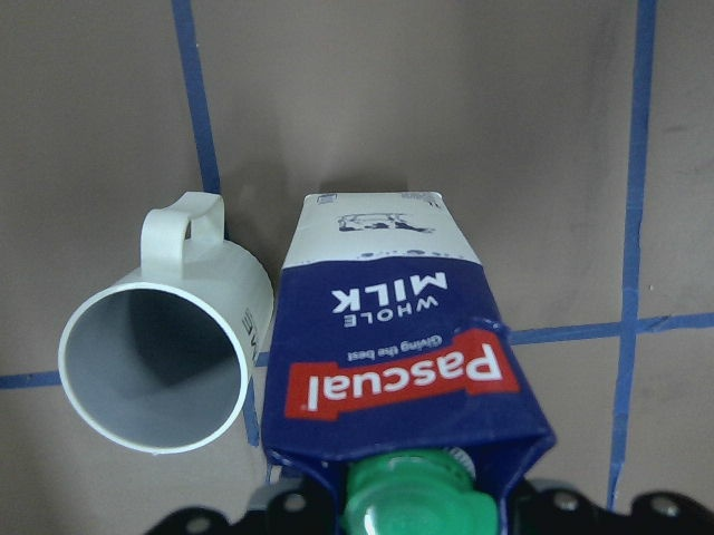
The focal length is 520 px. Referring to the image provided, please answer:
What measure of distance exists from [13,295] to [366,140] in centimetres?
23.6

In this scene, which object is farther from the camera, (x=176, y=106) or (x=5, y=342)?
(x=5, y=342)

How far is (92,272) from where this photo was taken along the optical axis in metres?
0.314

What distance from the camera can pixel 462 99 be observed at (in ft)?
0.935

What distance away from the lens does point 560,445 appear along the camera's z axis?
0.352 meters

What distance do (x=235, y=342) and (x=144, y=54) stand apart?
169 millimetres

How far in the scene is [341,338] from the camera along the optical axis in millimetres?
152

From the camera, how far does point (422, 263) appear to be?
0.598 feet

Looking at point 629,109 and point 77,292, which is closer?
point 629,109

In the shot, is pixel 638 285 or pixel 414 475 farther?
pixel 638 285

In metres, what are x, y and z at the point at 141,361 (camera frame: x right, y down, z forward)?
(-0.118, 0.051, 0.280)

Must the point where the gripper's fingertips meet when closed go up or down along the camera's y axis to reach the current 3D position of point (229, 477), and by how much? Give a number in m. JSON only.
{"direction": "down", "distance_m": 0.089}

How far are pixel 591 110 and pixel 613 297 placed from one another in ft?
0.373

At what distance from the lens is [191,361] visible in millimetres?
306

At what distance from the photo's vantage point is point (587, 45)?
0.277 meters

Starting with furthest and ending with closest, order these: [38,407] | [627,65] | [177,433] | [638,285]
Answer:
[38,407], [638,285], [627,65], [177,433]

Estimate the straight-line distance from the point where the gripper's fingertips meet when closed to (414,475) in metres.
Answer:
0.045

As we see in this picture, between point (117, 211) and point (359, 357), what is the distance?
0.723ft

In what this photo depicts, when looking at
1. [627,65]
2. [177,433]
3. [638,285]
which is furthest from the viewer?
[638,285]

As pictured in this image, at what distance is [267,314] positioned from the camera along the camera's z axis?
28.6 centimetres

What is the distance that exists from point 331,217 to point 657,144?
0.643 ft

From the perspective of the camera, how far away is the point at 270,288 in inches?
12.20

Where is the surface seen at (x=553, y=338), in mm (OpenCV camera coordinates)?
(123, 45, 328)

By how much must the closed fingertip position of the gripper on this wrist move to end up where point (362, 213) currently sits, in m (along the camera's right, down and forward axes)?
(-0.011, -0.082, 0.078)

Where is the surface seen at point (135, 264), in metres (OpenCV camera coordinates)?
(-0.135, -0.002, 0.313)

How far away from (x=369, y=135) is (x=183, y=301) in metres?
0.149

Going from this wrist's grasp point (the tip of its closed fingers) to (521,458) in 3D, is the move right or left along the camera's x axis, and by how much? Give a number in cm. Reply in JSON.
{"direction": "right", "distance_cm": 2.6}
